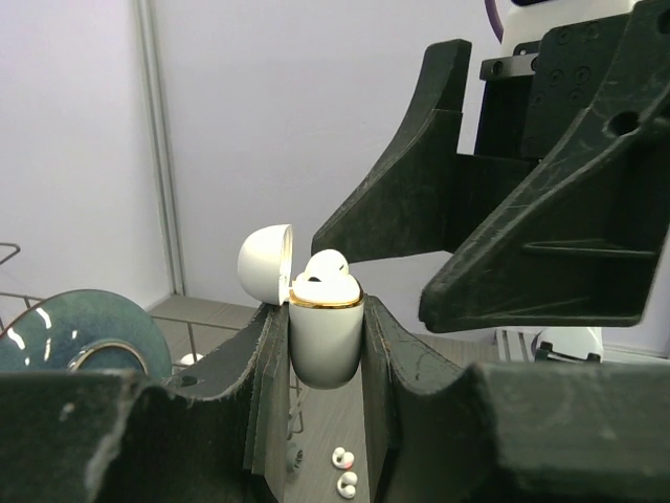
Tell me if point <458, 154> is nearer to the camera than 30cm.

yes

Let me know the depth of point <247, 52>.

approximately 77.2cm

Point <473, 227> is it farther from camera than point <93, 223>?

no

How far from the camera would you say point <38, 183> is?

approximately 64.5cm

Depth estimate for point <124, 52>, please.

approximately 77.1cm

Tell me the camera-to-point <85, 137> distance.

approximately 71.4cm

